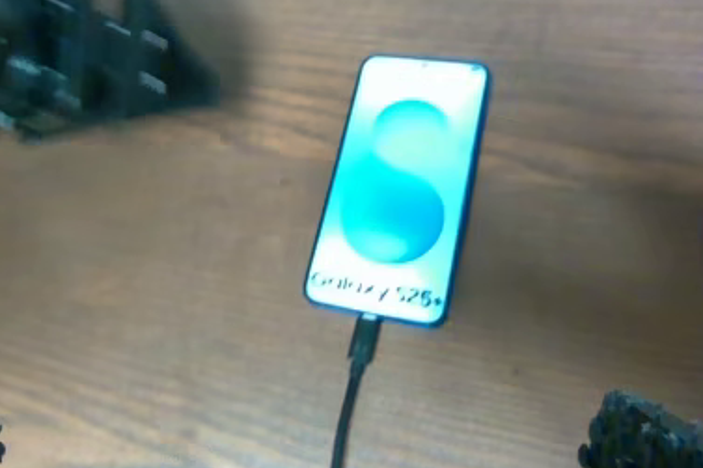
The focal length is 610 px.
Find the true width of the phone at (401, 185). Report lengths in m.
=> 0.074 meters
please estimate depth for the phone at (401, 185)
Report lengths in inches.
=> 13.2 inches
